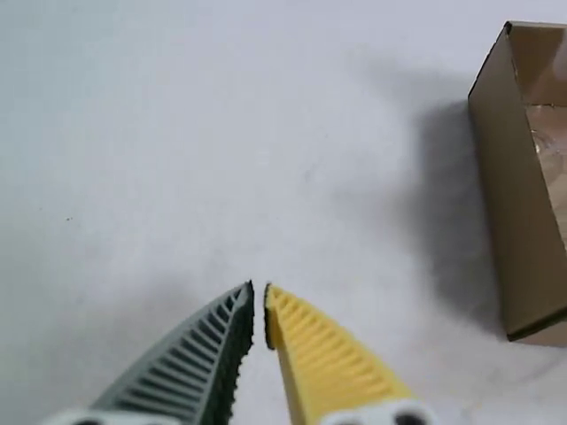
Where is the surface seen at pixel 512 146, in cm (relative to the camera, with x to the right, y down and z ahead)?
(10.9, -3.2, 19.3)

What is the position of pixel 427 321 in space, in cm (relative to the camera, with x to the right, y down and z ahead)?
(6.4, 4.9, 18.1)

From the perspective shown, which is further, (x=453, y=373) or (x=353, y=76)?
(x=353, y=76)

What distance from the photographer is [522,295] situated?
0.175 metres

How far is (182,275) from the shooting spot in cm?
19.7

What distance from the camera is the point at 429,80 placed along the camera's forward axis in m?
0.249

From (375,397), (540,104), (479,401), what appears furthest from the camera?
(540,104)

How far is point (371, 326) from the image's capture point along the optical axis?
0.181 meters

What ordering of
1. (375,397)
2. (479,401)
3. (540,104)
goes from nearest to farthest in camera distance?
(375,397) < (479,401) < (540,104)

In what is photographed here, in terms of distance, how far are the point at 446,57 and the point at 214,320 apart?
0.233 meters

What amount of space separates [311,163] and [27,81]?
20.3 centimetres

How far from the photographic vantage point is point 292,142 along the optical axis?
9.13 inches

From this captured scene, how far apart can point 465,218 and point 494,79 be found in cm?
8.1

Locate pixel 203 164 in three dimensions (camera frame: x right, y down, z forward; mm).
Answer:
(-47, -28, 229)

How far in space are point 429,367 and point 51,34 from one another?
32.9 centimetres

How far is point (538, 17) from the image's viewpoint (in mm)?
275

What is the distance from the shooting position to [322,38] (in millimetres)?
272

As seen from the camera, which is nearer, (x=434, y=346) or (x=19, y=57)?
(x=434, y=346)

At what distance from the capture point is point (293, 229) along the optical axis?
8.15 inches

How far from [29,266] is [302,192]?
14.5cm

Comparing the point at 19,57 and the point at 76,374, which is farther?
the point at 19,57

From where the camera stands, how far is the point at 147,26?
0.954ft

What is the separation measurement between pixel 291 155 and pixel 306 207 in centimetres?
3.5
